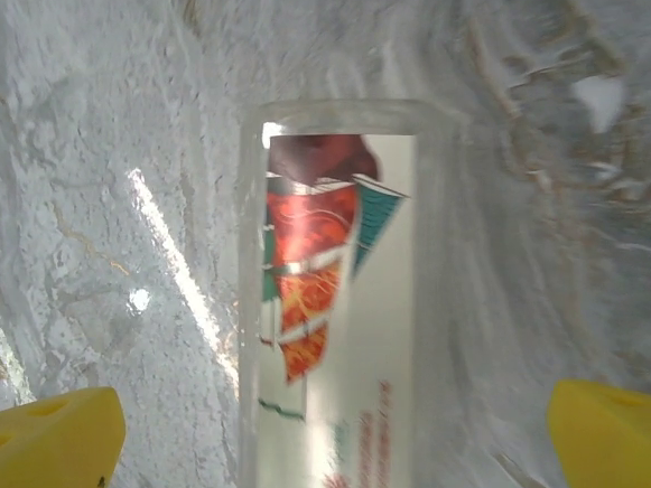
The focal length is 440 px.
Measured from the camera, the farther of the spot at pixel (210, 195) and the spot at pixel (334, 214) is the spot at pixel (210, 195).
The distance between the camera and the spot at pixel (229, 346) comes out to 18 cm.
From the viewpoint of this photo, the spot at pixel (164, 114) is 18 cm away.
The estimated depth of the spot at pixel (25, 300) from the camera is 19 cm.
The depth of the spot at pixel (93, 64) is 19 cm.
